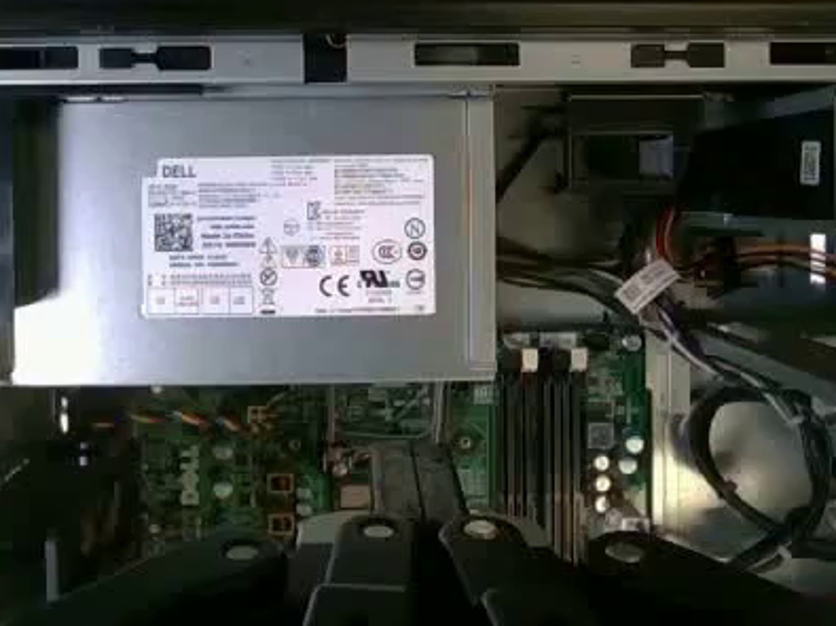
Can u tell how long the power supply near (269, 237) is 116 millimeters.
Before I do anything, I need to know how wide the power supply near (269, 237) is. 75 millimeters.
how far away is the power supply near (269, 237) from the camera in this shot 223 millimeters.
